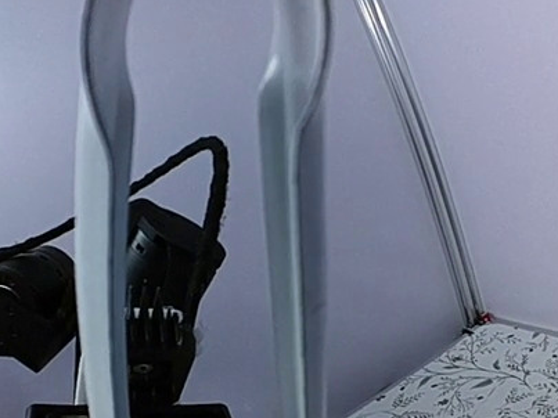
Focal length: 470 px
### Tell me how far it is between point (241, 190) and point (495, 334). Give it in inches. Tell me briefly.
In the real scene, point (241, 190) and point (495, 334) are separated by 17.8 in, point to point.

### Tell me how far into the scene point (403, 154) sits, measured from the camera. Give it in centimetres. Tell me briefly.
Measured from the camera, point (403, 154) is 76.0 cm away.

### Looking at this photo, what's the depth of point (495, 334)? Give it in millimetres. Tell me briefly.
Seen from the camera, point (495, 334) lies at a depth of 673 mm.

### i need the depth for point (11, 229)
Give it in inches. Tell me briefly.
Seen from the camera, point (11, 229) lies at a depth of 21.7 in.

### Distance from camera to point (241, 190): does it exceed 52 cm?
Yes.

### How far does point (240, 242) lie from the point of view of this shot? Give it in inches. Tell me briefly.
Measured from the camera, point (240, 242) is 25.8 in away.

